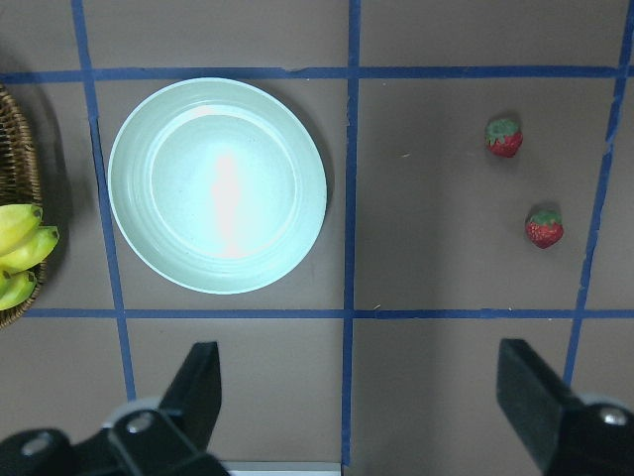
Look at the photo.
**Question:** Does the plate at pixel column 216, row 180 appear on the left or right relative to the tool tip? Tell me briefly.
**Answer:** Hmm, left.

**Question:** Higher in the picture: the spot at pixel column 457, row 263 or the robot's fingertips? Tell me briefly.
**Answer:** In the picture, the spot at pixel column 457, row 263 appears higher than the robot's fingertips.

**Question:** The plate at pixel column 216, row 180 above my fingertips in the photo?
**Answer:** Yes.

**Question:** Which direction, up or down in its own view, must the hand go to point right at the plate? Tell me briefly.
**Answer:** Nudge it up.

